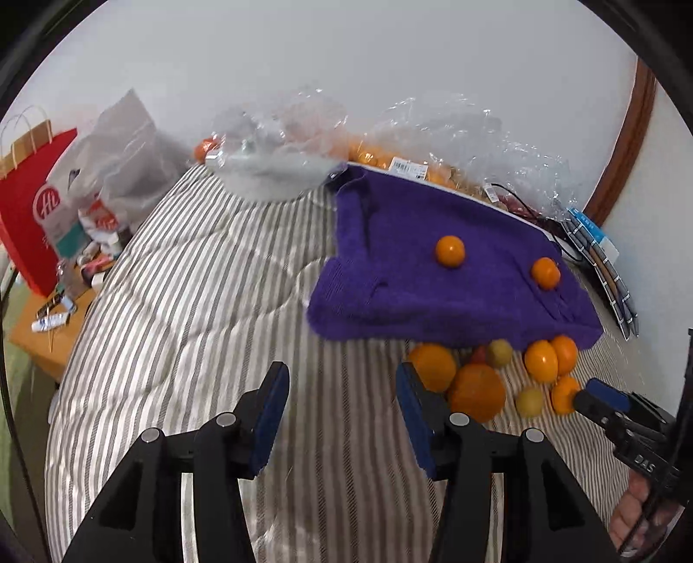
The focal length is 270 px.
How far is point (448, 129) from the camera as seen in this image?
38.2cm

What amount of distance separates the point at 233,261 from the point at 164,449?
17.3 centimetres

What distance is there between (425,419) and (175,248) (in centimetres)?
23.5

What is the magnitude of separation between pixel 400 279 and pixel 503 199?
0.355 meters

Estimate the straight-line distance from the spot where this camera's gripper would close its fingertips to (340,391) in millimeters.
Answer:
33

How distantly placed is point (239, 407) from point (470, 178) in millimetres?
464

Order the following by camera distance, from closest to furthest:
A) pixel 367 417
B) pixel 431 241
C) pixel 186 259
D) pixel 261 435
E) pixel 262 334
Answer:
pixel 261 435
pixel 367 417
pixel 262 334
pixel 186 259
pixel 431 241

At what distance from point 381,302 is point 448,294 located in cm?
9.5

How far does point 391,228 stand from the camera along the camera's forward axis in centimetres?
27.7

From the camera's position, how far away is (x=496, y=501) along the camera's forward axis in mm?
116

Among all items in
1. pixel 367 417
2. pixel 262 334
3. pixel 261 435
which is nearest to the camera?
pixel 261 435

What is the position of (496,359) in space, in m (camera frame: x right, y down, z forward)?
(0.120, 0.047, 0.179)

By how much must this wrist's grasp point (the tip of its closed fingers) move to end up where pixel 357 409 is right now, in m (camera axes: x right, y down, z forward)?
(0.009, 0.031, 0.020)

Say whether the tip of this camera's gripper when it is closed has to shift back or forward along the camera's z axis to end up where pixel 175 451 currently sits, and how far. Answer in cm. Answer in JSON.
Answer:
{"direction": "back", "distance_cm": 7.0}

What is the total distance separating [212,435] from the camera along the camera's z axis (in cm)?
6.5

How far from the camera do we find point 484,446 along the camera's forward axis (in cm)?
6.1

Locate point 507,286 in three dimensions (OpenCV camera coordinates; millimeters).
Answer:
(188, -15, 261)

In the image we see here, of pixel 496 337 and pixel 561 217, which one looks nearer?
pixel 496 337

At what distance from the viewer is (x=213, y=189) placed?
0.274m

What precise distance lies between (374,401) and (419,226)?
0.214 m

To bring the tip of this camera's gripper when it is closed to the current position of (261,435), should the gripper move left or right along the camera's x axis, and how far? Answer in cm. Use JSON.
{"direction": "left", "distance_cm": 2.5}

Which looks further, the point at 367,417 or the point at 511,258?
the point at 511,258

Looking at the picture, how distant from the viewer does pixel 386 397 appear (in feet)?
0.523

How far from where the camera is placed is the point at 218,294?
0.183 metres

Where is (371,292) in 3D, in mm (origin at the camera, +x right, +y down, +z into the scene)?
(17, -4, 160)

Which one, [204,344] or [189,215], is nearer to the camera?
[204,344]

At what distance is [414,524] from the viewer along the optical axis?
0.347ft
